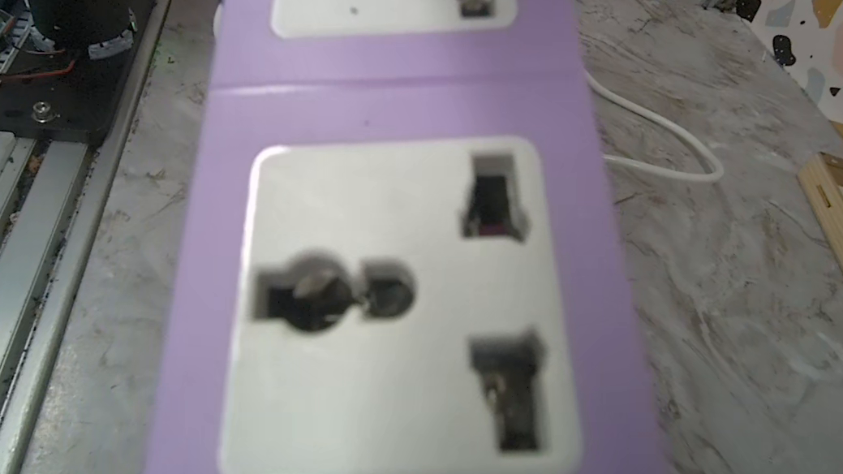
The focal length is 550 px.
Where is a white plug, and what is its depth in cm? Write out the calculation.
Location: (402, 372)
Edge pixels: (235, 318), (561, 307)
Span in pixels = sqrt((561 - 235)^2 + (318 - 307)^2) = 326 px
Actual span: about 3.1 cm
Distance from the camera = focal length * actual span / span in pixels = 550 * 3.1 / 326 = 5.2 cm
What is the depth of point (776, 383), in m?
0.362
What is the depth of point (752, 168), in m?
0.518
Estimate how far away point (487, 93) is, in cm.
6.4
